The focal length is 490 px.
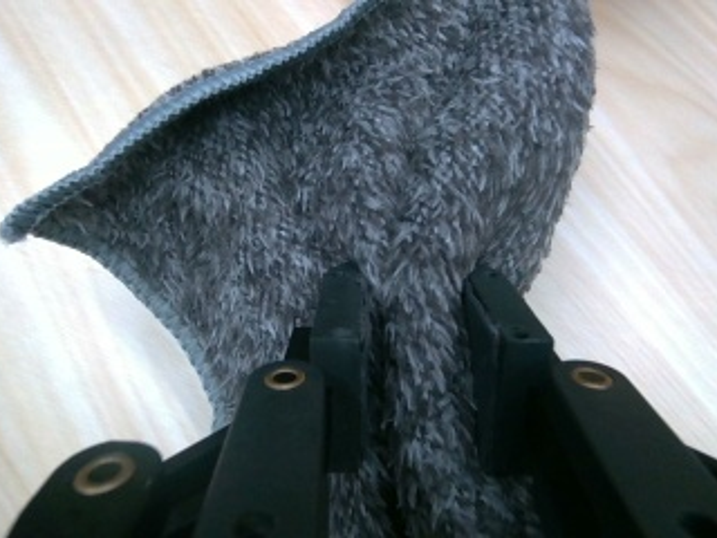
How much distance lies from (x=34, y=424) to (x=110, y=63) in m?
0.12

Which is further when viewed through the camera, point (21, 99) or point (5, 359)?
point (21, 99)

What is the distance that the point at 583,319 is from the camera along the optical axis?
0.503 feet

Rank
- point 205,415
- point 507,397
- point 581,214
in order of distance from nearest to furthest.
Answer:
point 507,397 → point 205,415 → point 581,214

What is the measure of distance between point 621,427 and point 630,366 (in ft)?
0.34

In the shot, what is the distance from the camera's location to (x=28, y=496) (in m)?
0.13

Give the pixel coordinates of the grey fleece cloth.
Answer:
[366,169]

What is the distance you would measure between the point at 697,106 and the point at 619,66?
1.26 inches

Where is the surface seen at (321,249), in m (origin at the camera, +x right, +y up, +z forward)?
(-0.007, 0.004, 0.098)

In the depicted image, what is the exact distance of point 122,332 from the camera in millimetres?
146

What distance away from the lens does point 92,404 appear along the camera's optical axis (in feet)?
0.46

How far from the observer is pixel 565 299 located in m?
0.15

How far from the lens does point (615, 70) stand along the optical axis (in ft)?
0.59

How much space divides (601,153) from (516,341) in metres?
0.12

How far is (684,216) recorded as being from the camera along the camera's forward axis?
164mm

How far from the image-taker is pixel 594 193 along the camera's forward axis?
0.17 metres

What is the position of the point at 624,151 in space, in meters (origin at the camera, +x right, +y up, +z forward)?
(0.094, 0.042, 0.170)
